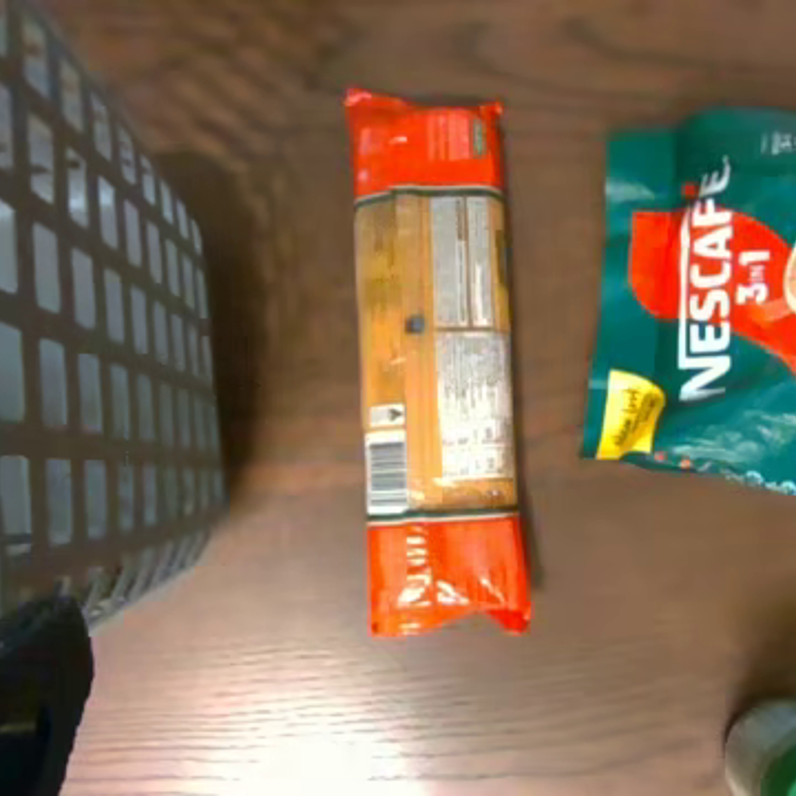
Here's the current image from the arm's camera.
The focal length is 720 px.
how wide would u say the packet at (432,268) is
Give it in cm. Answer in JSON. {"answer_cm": 8.3}
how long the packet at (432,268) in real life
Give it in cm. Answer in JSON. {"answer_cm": 28.7}
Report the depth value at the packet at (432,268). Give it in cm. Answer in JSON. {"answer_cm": 39.8}
